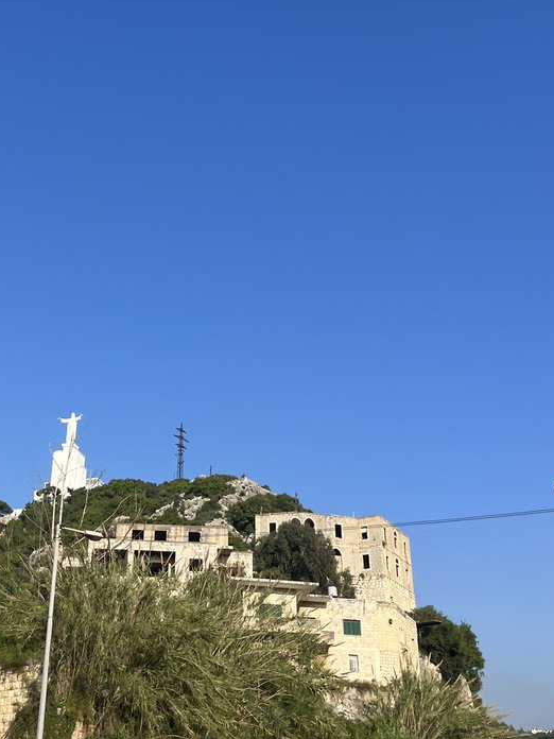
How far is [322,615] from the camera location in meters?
65.2

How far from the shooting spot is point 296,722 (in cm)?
3083

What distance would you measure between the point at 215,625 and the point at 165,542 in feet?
153

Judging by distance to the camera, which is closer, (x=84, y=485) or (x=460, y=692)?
(x=84, y=485)

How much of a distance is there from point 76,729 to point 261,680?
19.9 feet

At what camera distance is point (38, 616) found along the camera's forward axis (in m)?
28.5

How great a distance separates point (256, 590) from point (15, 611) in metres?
10.3

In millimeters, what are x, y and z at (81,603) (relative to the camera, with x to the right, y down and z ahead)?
(-5913, 7104, 28474)

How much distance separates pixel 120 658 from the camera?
27.6 metres

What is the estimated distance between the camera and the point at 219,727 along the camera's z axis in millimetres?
27076

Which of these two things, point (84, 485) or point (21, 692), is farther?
point (21, 692)

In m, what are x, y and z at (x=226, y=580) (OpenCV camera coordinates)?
(-1.93, 8.00, 35.84)

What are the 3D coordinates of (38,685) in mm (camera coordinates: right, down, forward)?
(-7243, 9631, 28723)

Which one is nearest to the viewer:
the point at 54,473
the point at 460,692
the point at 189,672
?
the point at 54,473

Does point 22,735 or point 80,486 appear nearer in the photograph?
point 80,486

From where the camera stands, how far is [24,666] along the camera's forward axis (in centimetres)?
2947

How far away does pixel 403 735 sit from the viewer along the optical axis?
3690 centimetres

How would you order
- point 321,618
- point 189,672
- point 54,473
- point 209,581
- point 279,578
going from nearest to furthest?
point 54,473 < point 189,672 < point 209,581 < point 321,618 < point 279,578

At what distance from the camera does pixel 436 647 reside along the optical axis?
81751mm

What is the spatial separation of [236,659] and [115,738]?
4.71 meters

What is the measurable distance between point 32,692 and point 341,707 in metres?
23.8

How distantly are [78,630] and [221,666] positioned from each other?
4.41 metres

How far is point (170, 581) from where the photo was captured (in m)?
31.3
